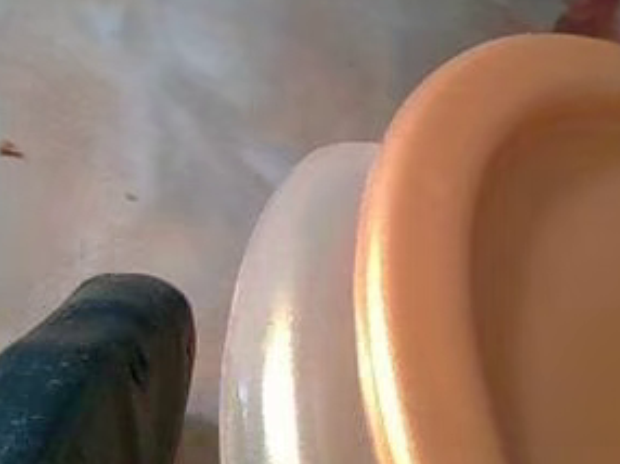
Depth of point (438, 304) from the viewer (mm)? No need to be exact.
about 77 mm
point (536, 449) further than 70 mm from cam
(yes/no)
yes
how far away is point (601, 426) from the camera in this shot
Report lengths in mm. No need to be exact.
about 92 mm
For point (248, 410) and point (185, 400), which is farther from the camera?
point (185, 400)
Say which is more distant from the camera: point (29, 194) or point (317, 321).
point (29, 194)
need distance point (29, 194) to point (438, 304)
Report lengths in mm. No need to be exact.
about 88 mm
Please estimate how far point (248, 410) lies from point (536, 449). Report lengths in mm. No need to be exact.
about 29 mm
